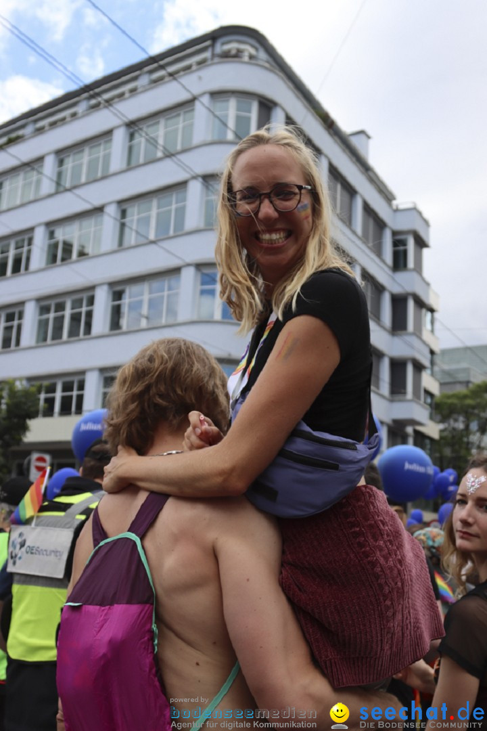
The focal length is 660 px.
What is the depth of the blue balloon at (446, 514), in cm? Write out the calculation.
Edges: (452, 503), (440, 524)
True size ~ 34.2 cm
Size in pixels = sqrt((452 - 440)**2 + (524 - 503)**2) = 24 px
Distance from the camera = focal length * true size / size in pixels = 660 * 34.2 / 24 = 940.5 cm
